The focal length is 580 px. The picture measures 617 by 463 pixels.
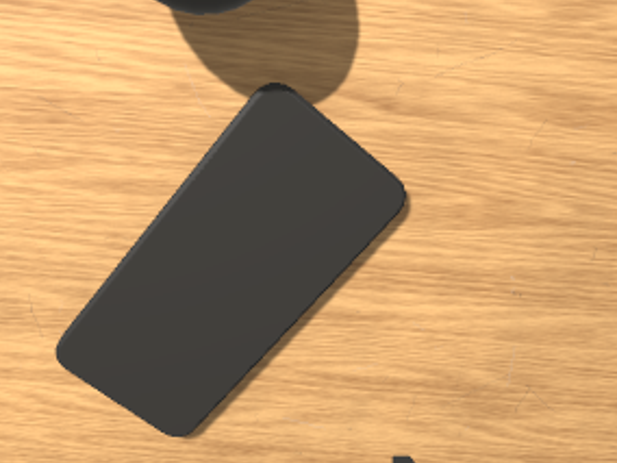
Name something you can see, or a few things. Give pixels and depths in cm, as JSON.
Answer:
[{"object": "phone", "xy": [231, 261], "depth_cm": 22.1}]

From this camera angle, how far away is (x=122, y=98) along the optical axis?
0.204 meters

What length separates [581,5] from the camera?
21.8cm

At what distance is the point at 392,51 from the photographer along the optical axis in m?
0.213

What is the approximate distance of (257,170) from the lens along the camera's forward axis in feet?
0.694

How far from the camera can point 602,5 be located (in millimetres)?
219

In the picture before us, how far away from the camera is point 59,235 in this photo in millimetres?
216

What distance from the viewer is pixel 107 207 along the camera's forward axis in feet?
0.708
